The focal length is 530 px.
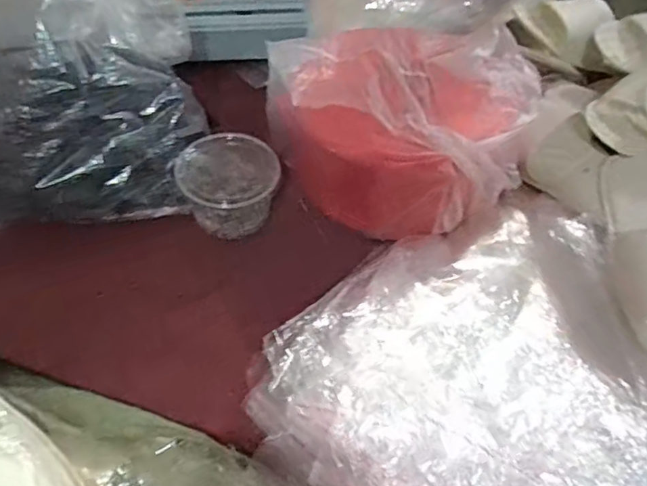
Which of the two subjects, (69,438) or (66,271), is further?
(66,271)

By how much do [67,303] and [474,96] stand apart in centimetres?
46.6

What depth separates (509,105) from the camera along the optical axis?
553mm

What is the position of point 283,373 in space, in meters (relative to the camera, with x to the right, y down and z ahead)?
(-0.035, 0.113, 0.461)

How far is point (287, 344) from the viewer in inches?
19.02

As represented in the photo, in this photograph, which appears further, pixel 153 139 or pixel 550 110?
pixel 550 110

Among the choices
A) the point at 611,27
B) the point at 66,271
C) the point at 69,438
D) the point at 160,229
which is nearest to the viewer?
the point at 69,438

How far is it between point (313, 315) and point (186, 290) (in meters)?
0.165

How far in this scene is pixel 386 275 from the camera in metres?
0.514

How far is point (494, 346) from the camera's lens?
0.501 m

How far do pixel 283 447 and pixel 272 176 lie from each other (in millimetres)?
295

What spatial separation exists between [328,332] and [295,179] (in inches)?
9.26

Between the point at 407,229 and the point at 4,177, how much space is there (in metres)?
0.433

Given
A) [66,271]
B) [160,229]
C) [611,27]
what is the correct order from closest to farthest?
[66,271] → [160,229] → [611,27]

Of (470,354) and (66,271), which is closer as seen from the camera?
(470,354)

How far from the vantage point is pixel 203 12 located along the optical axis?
0.772m

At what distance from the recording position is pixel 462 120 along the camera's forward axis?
1.841 ft

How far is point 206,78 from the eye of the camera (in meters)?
0.804

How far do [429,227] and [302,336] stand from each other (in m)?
0.210

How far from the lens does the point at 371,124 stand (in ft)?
1.758

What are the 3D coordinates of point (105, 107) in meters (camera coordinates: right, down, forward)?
(-0.227, -0.141, 0.554)

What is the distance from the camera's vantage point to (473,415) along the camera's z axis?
440 mm

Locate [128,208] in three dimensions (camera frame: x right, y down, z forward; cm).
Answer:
(-21.7, -3.9, 59.2)
